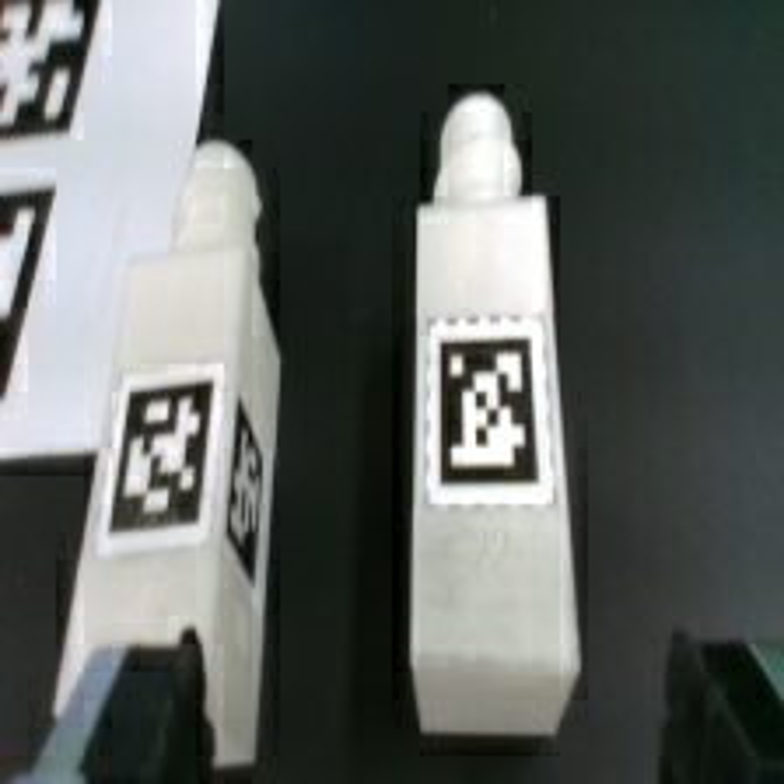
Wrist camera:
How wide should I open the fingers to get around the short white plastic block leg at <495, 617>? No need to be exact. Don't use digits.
three centimetres

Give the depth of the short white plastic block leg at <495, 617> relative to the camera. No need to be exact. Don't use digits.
ten centimetres

